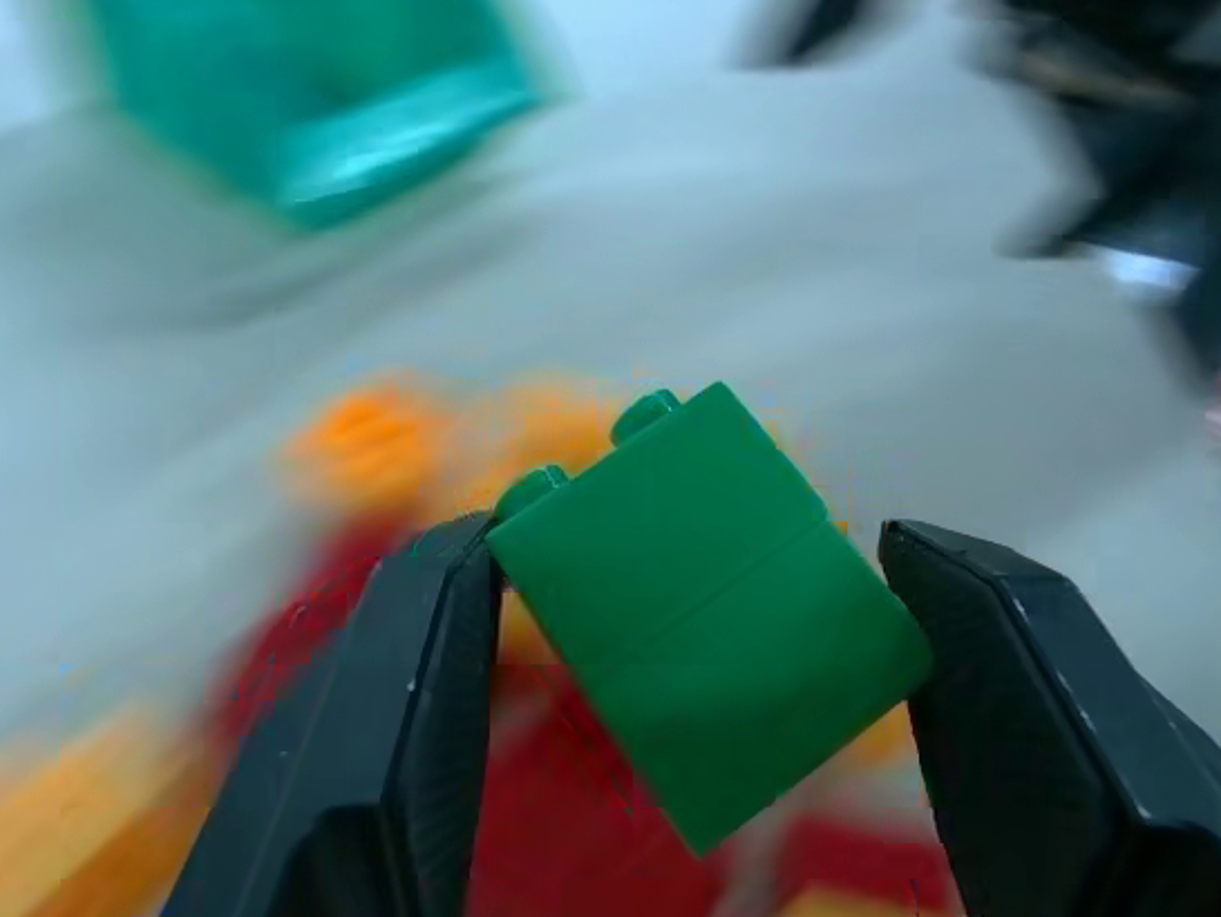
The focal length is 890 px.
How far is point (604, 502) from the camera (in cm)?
9.2
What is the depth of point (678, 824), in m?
0.09
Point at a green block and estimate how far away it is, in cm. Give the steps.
Location: (718, 620)
Edge pixels: (609, 456), (820, 761)
Size in the image = √((820 - 609)² + (761 - 456)²) = 371 px
Physical size ≈ 3.7 cm
Depth = focal length × physical size / size in the image = 890 × 3.7 / 371 = 8.9 cm
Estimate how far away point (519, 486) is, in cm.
10.3
